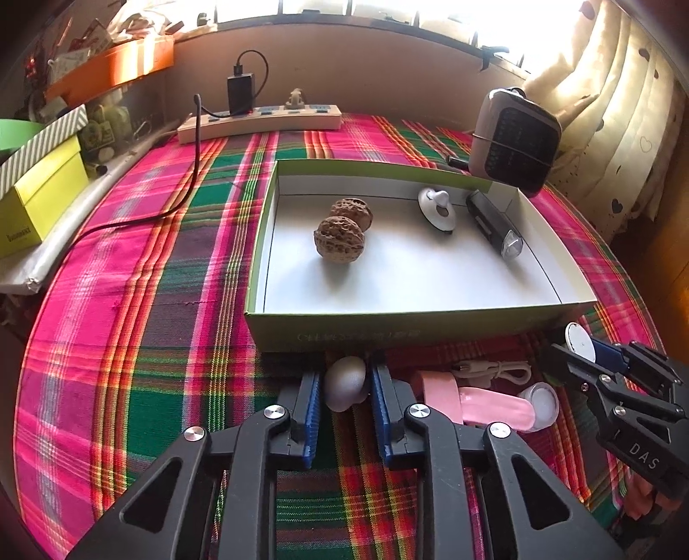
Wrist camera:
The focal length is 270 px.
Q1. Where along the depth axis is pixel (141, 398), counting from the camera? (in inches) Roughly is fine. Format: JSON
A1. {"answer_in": 4}

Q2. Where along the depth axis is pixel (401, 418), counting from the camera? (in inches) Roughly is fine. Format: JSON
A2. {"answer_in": 3}

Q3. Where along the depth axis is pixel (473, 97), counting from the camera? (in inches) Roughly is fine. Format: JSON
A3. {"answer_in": 17}

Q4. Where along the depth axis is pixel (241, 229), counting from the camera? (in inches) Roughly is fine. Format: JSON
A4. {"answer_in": 7}

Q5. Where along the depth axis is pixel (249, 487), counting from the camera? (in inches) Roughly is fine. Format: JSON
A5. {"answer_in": 2}

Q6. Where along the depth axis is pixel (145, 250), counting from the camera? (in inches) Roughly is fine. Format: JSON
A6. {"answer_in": 6}

